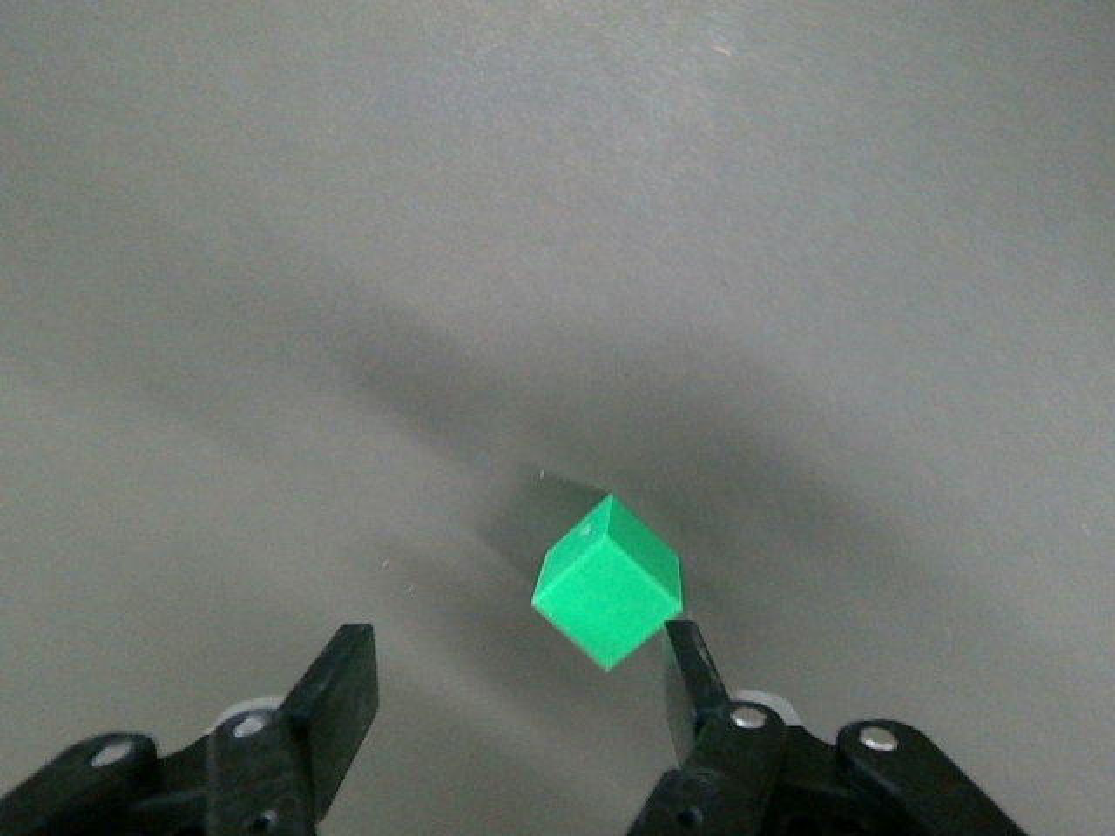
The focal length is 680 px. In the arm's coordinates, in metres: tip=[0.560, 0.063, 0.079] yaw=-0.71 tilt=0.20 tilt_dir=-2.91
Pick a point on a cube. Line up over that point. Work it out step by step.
Cube: pixel (605, 580)
Where the gripper would land: (551, 574)
Error right in the image ~ 0.017 m
Error up in the image ~ 0.000 m
Image right, in the arm's axes = (cos(yaw), sin(yaw)) = (cos(-0.71), sin(-0.71)) = (0.758, -0.652)
Image up, in the arm's axes = (-sin(yaw), cos(yaw)) = (0.652, 0.758)
Move = error right * image right + error up * image up = 0.017 * (0.758, -0.652) + 0.000 * (0.652, 0.758) = (0.013, -0.011) m
Target = tip + move = (0.560, 0.063) + (0.013, -0.011) = (0.573, 0.052) m
Distance to move = sqrt(0.013**2 + (-0.011)**2) = 0.017 m
Already lined up (within 0.02 m)? 0.017 < 0.02, so yes
